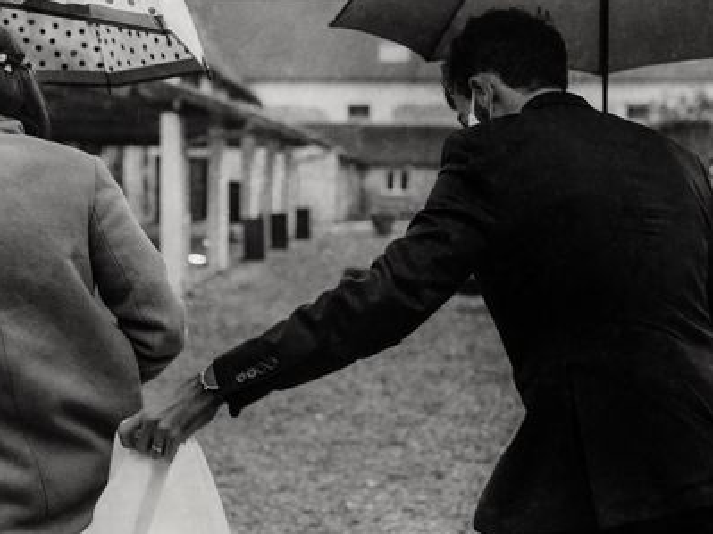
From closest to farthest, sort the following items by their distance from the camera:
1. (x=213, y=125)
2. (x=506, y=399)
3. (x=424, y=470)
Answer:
(x=424, y=470)
(x=506, y=399)
(x=213, y=125)

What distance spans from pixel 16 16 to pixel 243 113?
15770 millimetres

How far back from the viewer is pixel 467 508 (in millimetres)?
6444

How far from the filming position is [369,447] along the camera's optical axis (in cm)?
792

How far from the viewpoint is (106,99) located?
1541 centimetres

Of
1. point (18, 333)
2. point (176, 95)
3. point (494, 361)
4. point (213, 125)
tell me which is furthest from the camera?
point (213, 125)

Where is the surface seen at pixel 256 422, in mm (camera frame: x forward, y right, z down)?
(8585, -741, 1151)

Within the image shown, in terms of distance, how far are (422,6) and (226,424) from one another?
5359mm

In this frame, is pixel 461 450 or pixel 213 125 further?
pixel 213 125

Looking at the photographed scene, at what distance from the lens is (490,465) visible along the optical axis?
747cm

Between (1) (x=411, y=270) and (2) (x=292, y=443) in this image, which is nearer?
(1) (x=411, y=270)

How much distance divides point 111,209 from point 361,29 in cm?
164

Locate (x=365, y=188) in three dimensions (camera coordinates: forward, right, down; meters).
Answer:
(47.85, 0.36, -3.22)

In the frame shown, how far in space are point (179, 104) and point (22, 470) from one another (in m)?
13.6

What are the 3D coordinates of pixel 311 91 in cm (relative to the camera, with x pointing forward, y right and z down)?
(5822, -224, -874)

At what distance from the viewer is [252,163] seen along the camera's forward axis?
1034 inches

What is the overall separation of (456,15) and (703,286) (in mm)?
1598

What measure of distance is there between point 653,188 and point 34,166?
1248 millimetres

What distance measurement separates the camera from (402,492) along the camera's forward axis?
265 inches

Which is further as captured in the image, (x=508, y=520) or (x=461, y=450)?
(x=461, y=450)

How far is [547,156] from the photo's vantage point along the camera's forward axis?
2.37 meters

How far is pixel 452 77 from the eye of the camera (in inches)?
104

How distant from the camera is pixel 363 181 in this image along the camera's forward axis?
47845 millimetres
